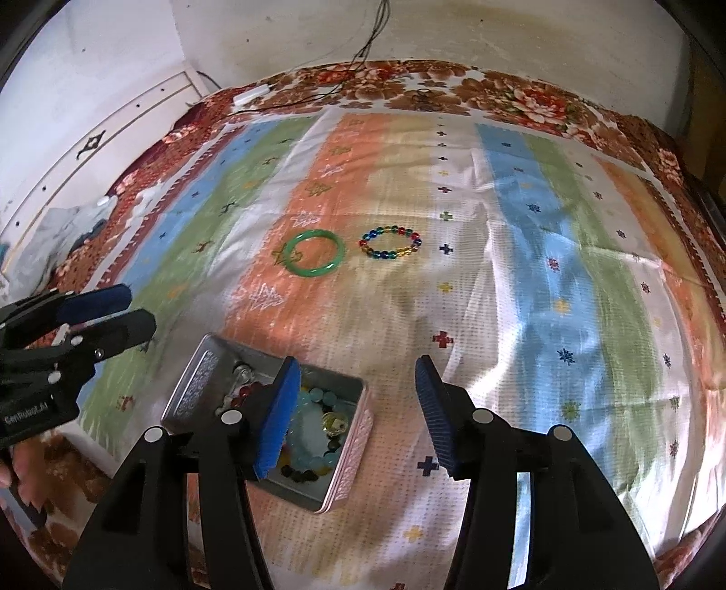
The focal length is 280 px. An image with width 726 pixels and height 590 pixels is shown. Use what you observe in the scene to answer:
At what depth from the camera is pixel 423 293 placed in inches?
10.95

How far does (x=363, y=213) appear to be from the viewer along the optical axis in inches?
14.19

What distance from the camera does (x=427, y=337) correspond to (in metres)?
0.251

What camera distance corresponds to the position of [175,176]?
0.530m

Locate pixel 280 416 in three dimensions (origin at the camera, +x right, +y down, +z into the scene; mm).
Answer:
(-29, 42, 88)

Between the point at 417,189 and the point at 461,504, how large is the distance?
0.380m

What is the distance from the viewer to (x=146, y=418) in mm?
211

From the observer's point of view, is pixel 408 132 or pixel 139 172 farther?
pixel 139 172

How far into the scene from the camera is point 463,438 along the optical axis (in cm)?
7.1

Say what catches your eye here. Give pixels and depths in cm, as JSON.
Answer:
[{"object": "tin", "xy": [200, 386], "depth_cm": 19.3}]

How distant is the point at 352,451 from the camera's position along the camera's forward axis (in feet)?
0.499

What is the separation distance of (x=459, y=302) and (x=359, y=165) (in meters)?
0.301

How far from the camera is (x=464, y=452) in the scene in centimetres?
6.7

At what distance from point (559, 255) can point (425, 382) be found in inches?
11.77

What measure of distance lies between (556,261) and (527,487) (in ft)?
0.836

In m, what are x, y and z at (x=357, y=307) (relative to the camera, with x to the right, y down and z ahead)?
(-0.004, 0.010, 0.279)

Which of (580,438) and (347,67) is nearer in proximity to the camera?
(580,438)
